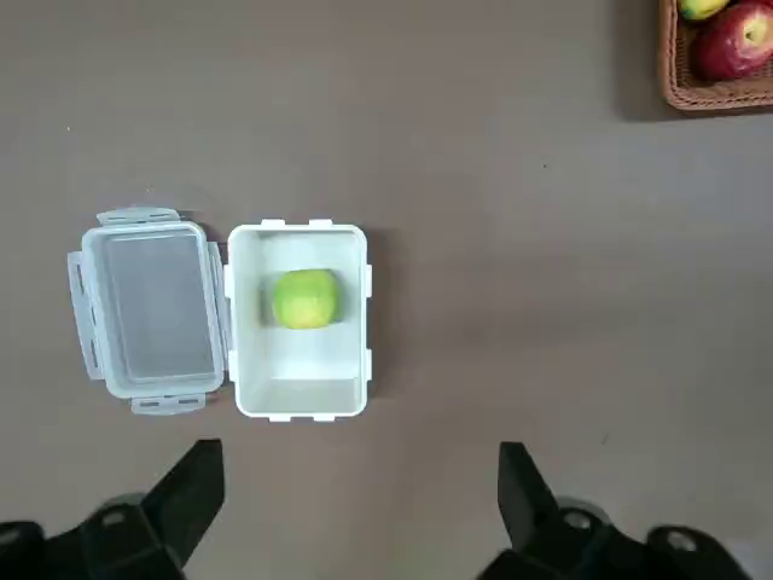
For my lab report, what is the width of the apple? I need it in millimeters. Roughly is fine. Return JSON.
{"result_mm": 77}

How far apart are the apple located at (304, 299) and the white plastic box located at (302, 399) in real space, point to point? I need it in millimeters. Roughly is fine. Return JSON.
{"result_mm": 136}

